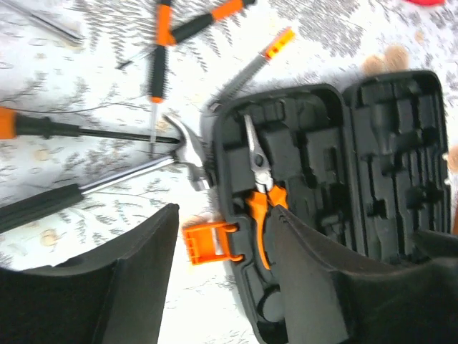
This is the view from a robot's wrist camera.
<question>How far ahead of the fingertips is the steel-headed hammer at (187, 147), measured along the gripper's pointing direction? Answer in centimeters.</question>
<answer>9.3 cm.</answer>
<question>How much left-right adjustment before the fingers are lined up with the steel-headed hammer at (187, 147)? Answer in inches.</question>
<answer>Left: 1.3 in.</answer>
